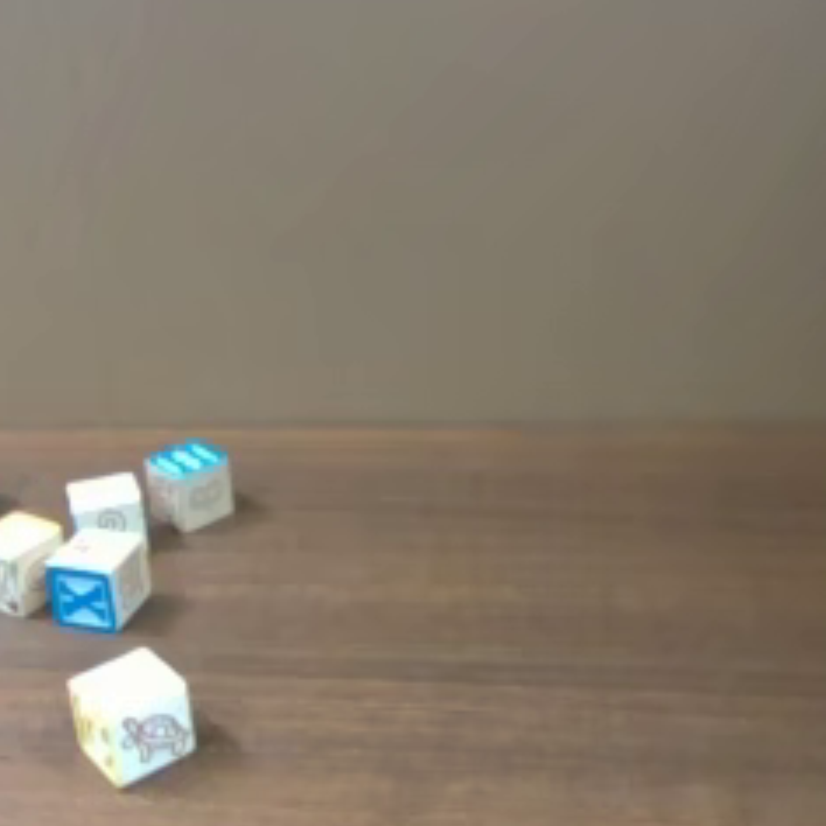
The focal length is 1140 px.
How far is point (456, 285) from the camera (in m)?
0.614
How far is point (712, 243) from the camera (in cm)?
59.6
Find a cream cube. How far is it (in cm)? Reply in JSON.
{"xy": [131, 719], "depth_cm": 37.0}
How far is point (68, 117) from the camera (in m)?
0.589
